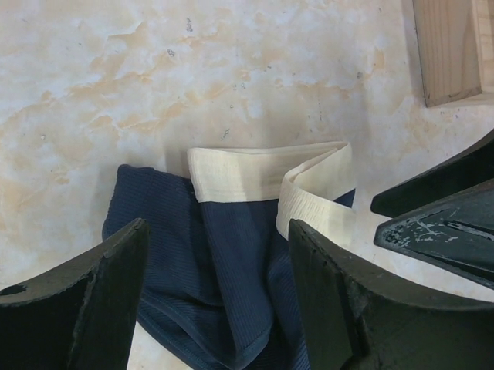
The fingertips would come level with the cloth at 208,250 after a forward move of 2.9 cm.
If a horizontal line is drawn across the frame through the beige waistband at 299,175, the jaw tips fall below it.
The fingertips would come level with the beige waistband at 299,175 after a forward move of 6.7 cm.
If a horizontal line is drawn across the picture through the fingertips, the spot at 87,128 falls above it.
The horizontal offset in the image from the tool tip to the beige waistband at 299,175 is 5.4 cm to the right.
